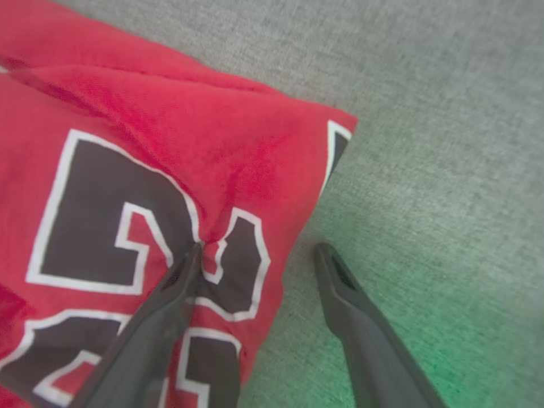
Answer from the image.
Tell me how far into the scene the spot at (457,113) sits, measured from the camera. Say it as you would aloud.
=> nine centimetres
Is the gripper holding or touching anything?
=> One of its dark fingers appears to be over or against the red patterned fabric.
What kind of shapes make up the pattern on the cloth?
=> The pattern is made of blocky, angular shapes with outlined edges.
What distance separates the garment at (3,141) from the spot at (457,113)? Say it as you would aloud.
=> fourteen centimetres
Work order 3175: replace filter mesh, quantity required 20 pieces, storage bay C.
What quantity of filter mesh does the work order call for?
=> 20 pieces
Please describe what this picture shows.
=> A close-up shows red fabric with a black and white pattern lying on a grey surface, with two dark gripper fingers at the bottom.
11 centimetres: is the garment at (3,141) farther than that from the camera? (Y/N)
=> N
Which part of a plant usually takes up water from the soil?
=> The roots
